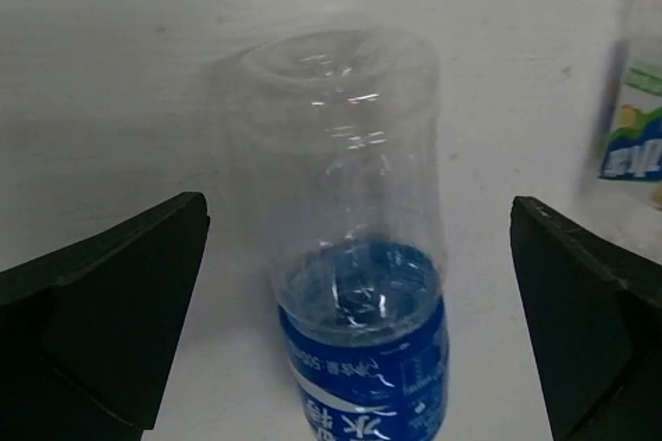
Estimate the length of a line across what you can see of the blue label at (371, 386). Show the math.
Actual size: about 5.5 cm
Opposite edges: (301, 391), (447, 382)
Size in the image = sqrt((447 - 301)^2 + (391 - 382)^2) = 146 px
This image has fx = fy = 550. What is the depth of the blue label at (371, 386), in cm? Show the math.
Distance from the camera = focal length * actual size / size in the image = 550 * 5.5 / 146 = 20.7 cm
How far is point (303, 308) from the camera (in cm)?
19.4
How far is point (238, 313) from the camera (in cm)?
22.6
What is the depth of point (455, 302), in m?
0.284
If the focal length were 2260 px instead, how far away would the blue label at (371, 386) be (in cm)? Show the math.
Distance from the camera = focal length * actual size / size in the image = 2260 * 5.5 / 146 = 85.1 cm
